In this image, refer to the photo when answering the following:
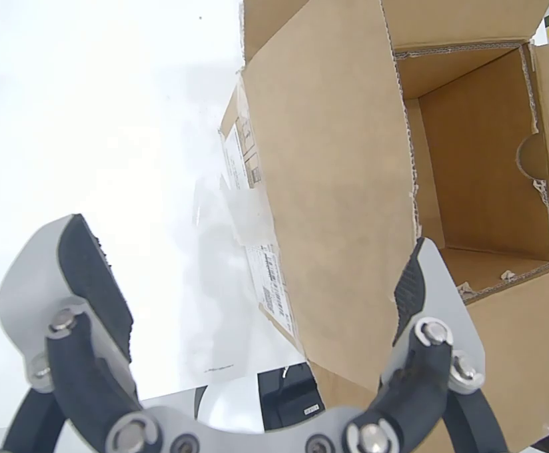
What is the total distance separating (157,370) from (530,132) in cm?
50.1

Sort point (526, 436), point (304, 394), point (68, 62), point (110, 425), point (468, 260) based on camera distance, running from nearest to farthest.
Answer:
1. point (110, 425)
2. point (526, 436)
3. point (68, 62)
4. point (468, 260)
5. point (304, 394)

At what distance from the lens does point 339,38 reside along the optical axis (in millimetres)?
159

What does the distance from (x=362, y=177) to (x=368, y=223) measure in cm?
2.4

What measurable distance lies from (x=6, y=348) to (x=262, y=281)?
0.30 meters

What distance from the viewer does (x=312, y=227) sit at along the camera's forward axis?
0.21 meters

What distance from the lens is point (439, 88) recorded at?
0.44 meters

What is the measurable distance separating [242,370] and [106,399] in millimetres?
376

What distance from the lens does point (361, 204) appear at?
17.1 centimetres

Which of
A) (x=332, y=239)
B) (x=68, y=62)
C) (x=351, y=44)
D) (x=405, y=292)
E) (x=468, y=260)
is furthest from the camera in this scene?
(x=468, y=260)

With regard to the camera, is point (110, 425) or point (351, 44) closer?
point (110, 425)

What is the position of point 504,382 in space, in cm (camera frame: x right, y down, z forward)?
(19.5, 13.2, 26.9)

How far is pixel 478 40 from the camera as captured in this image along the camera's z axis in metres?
0.31

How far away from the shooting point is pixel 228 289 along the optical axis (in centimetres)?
40.2

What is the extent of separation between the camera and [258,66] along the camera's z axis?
225 mm

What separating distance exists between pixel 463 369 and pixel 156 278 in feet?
1.15

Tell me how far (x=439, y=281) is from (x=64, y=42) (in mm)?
441

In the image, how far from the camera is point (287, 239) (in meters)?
0.25

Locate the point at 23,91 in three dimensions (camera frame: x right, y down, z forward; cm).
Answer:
(-28.1, -15.2, 32.9)

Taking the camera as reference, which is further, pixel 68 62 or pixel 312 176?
pixel 68 62

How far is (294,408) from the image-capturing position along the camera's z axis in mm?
802

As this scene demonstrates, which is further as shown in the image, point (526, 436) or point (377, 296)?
point (526, 436)

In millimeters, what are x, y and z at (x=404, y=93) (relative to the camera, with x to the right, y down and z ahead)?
(175, -180, 435)
